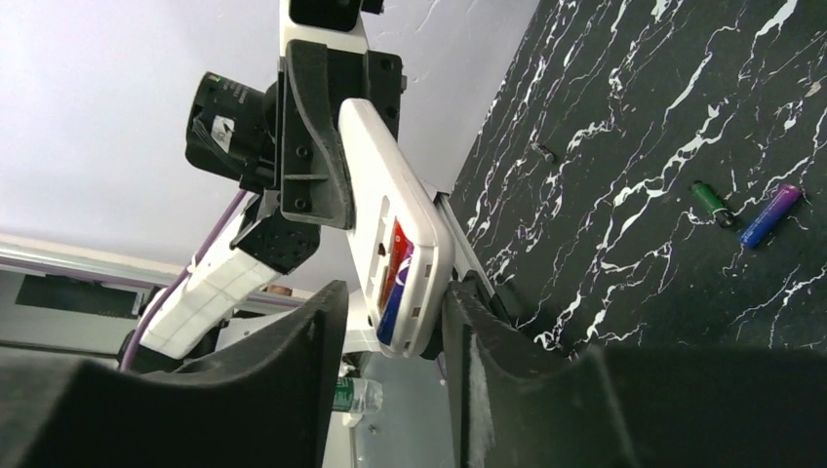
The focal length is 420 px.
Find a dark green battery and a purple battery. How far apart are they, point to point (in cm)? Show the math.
Dark green battery: at (713, 205), depth ≈ 29.4 cm
Purple battery: at (788, 194), depth ≈ 25.3 cm
Difference in the image plane ≈ 1.7 cm
Depth difference = 29.4 - 25.3 = 4.1 cm
Distance = sqrt(difference in the image plane^2 + depth difference^2) = sqrt(1.7^2 + 4.1^2) = 4.4 cm
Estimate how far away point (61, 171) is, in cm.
64.9
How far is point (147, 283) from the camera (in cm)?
73.2
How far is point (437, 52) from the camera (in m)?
0.648
